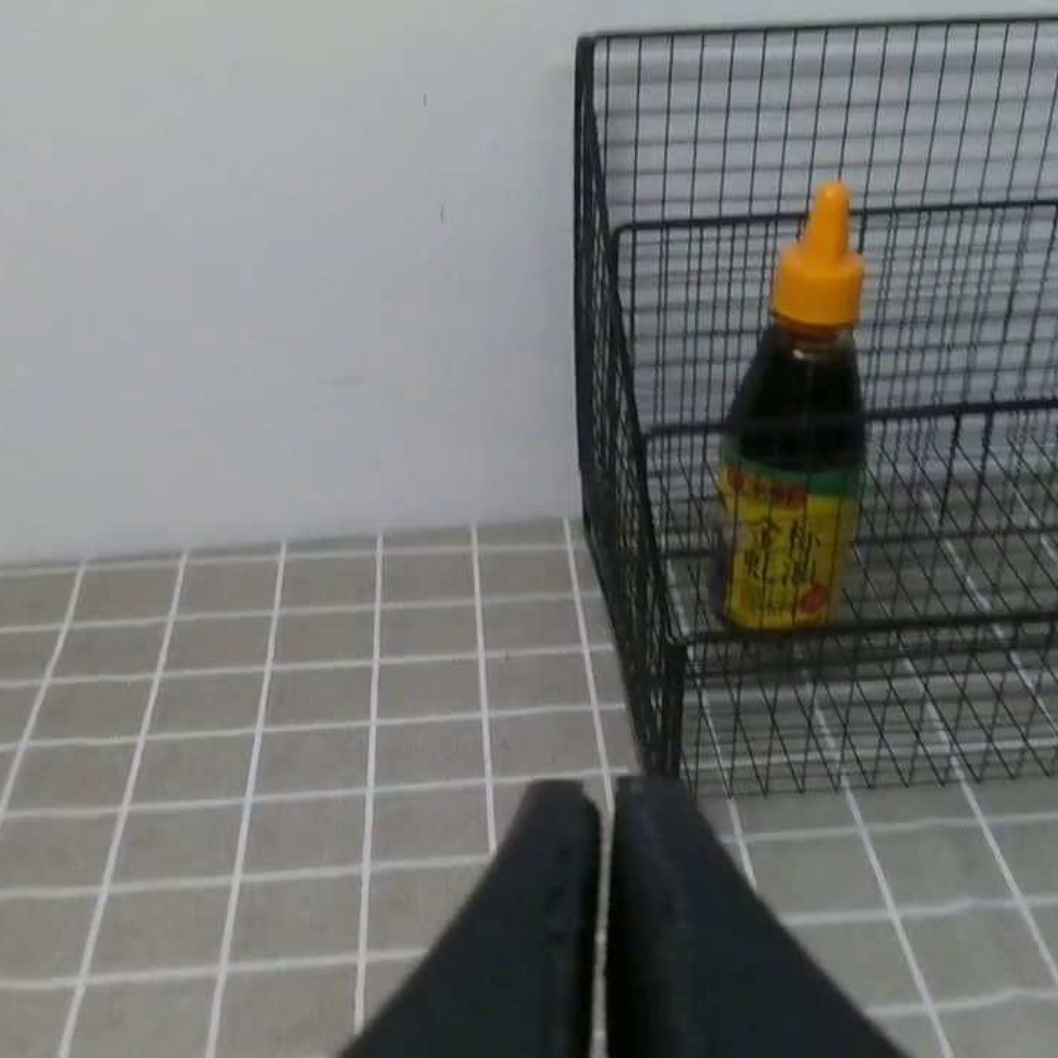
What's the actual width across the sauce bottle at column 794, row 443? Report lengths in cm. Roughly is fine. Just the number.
5
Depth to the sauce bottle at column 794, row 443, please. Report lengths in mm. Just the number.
483
